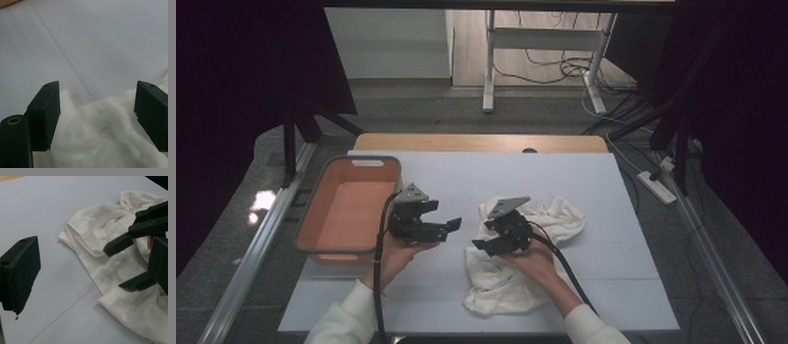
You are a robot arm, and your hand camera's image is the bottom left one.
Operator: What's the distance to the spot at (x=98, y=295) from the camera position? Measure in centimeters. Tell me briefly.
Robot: The spot at (x=98, y=295) sits about 22.0 cm away.
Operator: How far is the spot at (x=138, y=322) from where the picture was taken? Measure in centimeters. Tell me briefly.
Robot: Approximately 21.0 cm.
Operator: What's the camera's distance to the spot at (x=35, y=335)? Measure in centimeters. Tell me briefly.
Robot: Roughly 17.5 cm from the viewpoint.
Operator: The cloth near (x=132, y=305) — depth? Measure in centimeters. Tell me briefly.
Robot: The depth is 22.1 cm.
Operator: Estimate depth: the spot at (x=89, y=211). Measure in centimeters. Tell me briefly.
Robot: About 31.2 cm from the camera.
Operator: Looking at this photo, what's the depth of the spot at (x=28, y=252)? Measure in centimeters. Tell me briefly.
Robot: It's roughly 8.9 cm from the lens.
